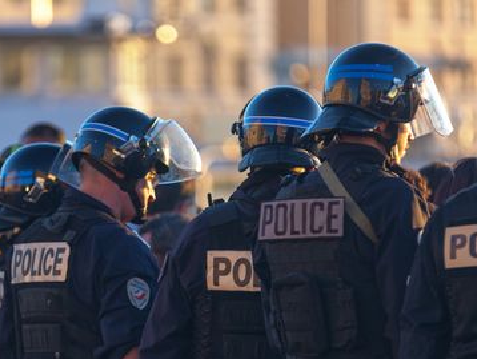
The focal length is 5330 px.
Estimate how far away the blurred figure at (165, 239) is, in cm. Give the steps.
Edges: (186, 218), (158, 267)
Physical size ≈ 23.9 cm
Apparent size = √((186 − 158)² + (267 − 218)²) = 56 px
Depth = focal length × physical size / apparent size = 5330 × 23.9 / 56 = 2274.8 cm
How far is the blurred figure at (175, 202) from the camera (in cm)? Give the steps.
Edges: (148, 208), (196, 208)
Physical size ≈ 22.0 cm
Apparent size = 196 − 148 = 48 px
Depth = focal length × physical size / apparent size = 5330 × 22.0 / 48 = 2442.9 cm
